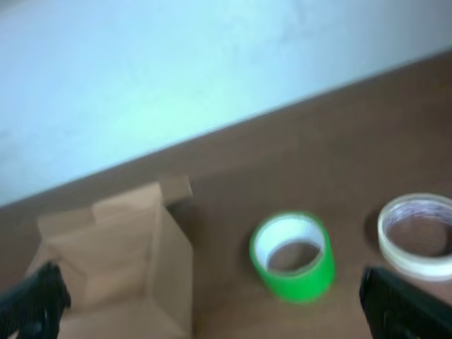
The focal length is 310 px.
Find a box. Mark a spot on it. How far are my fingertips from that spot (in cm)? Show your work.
Where the fingertips would meet: at (215, 280), depth ≈ 9.5 cm
Box: at (117, 244), depth ≈ 44.3 cm
Forward = object depth - fingertip depth = 44.3 - 9.5 = 34.8 cm
Right of the fingertips ≈ -14.3 cm
Down from the fingertips ≈ 7.6 cm
Straight-line distance = sqrt(forward^2 + right^2 + down^2) = sqrt(34.8^2 + (-14.3)^2 + 7.6^2) = 38.4 cm
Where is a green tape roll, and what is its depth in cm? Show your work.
Position in the image: (300, 285)
Opposite edges: (278, 214), (307, 301)
Size in the image = sqrt((307 - 278)^2 + (301 - 214)^2) = 92 px
Real size ≈ 10.2 cm
Distance = focal length * real size / size in the image = 310 * 10.2 / 92 = 34.4 cm
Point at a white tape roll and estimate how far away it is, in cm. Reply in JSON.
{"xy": [424, 205], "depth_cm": 35.4}
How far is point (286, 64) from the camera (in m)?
0.60
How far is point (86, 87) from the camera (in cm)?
62.2
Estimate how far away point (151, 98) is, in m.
0.64
